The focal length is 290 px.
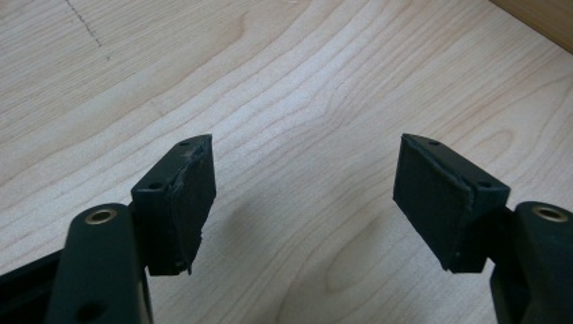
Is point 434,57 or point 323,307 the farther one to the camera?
point 434,57

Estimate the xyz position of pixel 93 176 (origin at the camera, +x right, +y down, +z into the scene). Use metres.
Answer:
(-0.080, 0.006, 0.122)

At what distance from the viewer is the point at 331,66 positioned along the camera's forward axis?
14.3cm

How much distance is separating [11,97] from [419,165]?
0.585 ft

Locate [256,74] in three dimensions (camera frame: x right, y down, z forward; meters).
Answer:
(-0.015, -0.042, 0.141)

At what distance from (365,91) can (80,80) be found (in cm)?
13.7

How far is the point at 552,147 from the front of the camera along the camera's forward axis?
0.124 metres

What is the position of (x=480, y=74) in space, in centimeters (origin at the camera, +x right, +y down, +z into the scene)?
(9.3, -4.2, 13.9)

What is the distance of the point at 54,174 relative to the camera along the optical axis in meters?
0.122

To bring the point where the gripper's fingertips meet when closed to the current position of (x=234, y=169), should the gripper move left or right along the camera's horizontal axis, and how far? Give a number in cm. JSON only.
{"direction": "left", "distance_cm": 3.2}

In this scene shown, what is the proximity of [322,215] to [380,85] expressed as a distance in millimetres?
68

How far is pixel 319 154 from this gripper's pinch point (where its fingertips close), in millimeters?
14

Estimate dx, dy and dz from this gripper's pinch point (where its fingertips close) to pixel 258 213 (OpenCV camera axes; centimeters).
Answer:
(-2.1, 1.8, 0.3)

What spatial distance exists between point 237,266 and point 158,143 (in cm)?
6.3

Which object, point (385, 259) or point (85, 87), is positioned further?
point (85, 87)

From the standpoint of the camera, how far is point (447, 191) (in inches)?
2.49

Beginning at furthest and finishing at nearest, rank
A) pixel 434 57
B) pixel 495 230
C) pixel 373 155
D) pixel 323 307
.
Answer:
pixel 434 57 > pixel 373 155 > pixel 323 307 > pixel 495 230

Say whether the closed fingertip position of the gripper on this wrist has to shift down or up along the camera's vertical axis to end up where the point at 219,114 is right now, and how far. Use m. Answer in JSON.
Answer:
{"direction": "up", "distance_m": 0.024}

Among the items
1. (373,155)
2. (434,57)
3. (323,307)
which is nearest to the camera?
(323,307)

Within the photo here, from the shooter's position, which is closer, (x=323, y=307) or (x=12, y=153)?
(x=323, y=307)

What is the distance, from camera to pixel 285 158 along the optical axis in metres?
0.124

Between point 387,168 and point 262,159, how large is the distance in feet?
0.170

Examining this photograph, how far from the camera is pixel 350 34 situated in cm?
15.1

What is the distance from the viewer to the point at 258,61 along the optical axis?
14.4 cm

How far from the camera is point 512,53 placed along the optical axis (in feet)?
0.474

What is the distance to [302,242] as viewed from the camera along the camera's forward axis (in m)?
0.110

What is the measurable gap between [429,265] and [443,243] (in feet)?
0.154
